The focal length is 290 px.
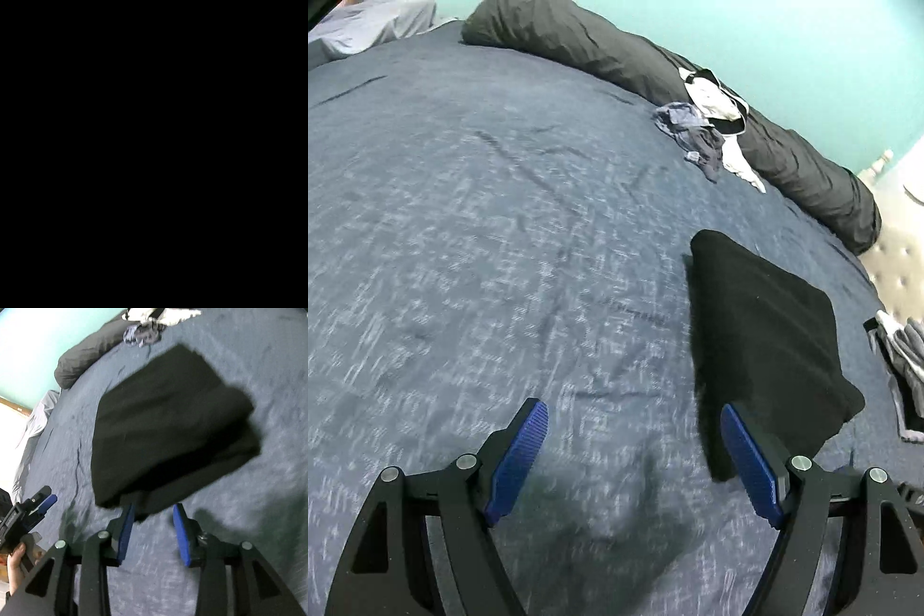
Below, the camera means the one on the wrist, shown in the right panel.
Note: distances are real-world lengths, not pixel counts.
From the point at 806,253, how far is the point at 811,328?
19.04 inches

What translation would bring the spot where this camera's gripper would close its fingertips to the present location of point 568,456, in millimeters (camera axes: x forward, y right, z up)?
(25, -37, -45)

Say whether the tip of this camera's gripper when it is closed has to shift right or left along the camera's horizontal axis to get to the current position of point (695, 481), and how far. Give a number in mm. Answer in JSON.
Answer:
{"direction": "right", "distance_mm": 48}

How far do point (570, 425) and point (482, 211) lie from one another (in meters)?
0.178

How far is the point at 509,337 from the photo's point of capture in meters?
0.177

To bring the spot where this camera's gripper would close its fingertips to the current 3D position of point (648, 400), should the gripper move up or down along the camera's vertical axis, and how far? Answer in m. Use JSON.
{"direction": "down", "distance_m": 0.026}

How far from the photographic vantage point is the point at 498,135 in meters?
0.282

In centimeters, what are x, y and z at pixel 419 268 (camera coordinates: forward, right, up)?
(16.4, -13.3, 2.8)

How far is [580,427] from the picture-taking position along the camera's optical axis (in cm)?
16.9

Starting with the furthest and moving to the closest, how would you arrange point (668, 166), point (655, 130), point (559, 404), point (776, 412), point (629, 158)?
1. point (655, 130)
2. point (668, 166)
3. point (629, 158)
4. point (776, 412)
5. point (559, 404)

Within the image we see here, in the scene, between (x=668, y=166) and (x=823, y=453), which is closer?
(x=823, y=453)

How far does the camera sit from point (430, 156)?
21.5 centimetres

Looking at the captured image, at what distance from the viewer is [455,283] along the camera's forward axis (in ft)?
0.568

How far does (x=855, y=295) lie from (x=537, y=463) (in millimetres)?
966

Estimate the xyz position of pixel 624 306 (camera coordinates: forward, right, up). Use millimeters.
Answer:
(236, 7, 2)

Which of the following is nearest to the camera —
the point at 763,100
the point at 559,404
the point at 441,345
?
the point at 441,345

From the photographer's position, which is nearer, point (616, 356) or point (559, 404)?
point (559, 404)

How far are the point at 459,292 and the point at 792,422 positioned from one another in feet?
0.889

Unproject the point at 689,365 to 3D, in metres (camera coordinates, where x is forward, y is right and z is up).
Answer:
(0.240, 0.063, -0.049)

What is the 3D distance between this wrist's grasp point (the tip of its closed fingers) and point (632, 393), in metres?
0.076

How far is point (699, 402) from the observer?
0.224 metres

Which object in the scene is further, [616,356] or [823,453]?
[823,453]

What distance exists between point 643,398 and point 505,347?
0.338 feet

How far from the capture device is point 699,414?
0.217m

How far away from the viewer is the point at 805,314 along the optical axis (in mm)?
274

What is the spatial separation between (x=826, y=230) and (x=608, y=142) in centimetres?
102.7

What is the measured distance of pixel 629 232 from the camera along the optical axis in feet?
0.944
